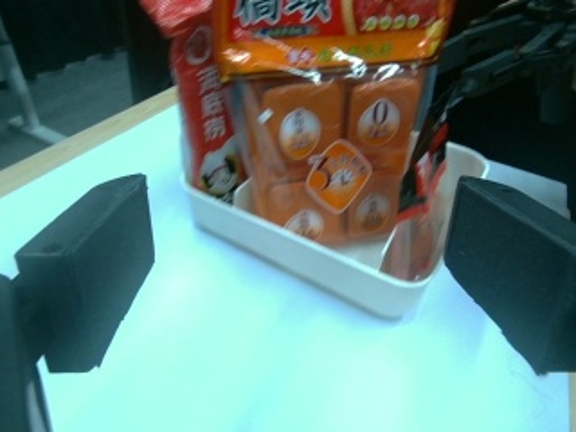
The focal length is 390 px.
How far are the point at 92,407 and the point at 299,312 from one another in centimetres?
15.5

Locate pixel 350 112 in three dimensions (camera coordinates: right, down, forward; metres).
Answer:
(0.047, -0.079, 0.301)

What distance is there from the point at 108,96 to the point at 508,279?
2.225m

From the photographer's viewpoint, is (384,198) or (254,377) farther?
(384,198)

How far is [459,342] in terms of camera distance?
29.9 cm

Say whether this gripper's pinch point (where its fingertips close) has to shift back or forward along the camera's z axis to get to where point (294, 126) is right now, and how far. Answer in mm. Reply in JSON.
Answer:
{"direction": "forward", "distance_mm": 181}

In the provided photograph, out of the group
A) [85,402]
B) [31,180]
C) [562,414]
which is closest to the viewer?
[85,402]

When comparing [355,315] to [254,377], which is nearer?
[254,377]

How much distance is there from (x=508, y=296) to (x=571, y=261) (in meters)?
0.018

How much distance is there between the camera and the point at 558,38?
0.301 m

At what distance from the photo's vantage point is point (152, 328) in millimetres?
285

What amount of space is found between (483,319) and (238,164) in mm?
239

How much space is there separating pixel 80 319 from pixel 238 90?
0.750ft

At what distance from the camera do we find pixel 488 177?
0.480 meters

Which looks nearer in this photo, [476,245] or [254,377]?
[476,245]

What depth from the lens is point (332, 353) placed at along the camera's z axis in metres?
0.282

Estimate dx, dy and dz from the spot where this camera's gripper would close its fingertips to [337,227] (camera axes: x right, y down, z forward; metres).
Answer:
(0.041, 0.015, 0.230)

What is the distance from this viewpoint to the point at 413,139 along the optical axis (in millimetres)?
335

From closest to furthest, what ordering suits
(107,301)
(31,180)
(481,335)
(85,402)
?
(107,301)
(85,402)
(481,335)
(31,180)

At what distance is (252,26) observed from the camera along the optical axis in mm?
257

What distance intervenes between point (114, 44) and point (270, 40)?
257.4 centimetres

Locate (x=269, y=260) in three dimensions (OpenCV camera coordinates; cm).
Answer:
(-1.7, 3.9, 34.6)

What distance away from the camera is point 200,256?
1.127 feet

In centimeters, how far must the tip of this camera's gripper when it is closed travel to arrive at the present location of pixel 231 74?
18.4

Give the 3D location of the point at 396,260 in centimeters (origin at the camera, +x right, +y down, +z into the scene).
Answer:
(7.9, 3.2, 28.7)

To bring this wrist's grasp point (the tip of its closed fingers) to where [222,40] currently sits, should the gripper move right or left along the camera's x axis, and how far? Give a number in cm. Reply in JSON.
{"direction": "left", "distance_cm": 4.4}

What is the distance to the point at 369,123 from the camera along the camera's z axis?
1.016ft
